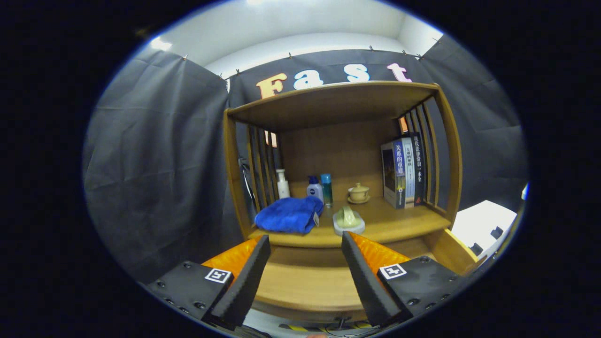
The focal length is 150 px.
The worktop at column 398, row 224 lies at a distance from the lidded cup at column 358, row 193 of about 23.0 cm.
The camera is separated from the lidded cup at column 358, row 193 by 55.0 cm.
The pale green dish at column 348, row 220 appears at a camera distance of 34.7 cm.
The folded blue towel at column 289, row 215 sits 40.9 cm from the camera.
